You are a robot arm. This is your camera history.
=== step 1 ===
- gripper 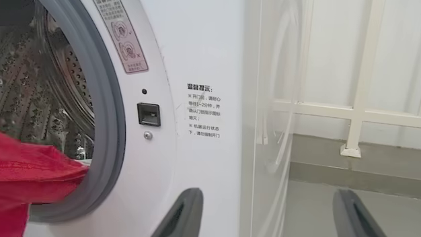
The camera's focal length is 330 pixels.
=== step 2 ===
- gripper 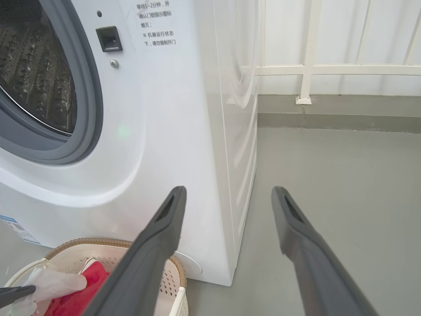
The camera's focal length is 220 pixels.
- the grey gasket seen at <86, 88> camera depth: 26.6 cm
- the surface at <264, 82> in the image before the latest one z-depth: 35.9 cm
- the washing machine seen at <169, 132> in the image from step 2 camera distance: 24.8 cm
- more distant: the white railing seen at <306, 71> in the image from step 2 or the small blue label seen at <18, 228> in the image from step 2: The white railing
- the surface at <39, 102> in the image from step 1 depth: 80.1 cm
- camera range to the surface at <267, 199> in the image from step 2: 66.7 cm
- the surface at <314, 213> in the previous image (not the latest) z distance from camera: 97.0 cm
